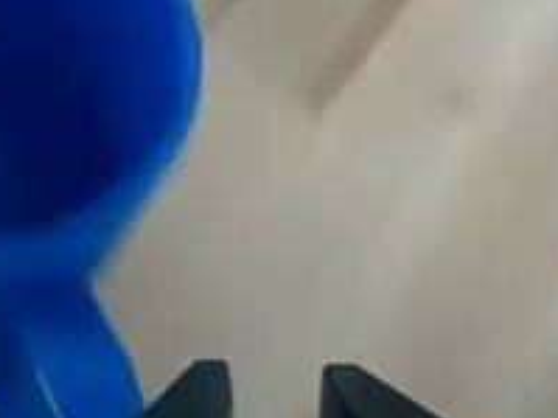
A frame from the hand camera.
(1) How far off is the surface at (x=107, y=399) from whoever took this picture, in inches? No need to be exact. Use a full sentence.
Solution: Measured from the camera, the surface at (x=107, y=399) is 5 in away.
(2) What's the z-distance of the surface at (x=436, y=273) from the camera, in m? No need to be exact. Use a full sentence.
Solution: The surface at (x=436, y=273) has a depth from the camera of 0.27 m.
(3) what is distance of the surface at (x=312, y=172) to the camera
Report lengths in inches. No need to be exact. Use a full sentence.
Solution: In this image, the depth of the surface at (x=312, y=172) is roughly 11 in.
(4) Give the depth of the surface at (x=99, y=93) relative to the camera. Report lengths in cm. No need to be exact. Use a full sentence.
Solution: The surface at (x=99, y=93) is at a depth of 18 cm.
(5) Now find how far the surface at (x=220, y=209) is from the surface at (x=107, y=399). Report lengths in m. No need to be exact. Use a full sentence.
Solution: The Euclidean distance from the surface at (x=107, y=399) to the surface at (x=220, y=209) measures 0.12 m.
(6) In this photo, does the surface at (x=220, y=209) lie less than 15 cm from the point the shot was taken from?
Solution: No
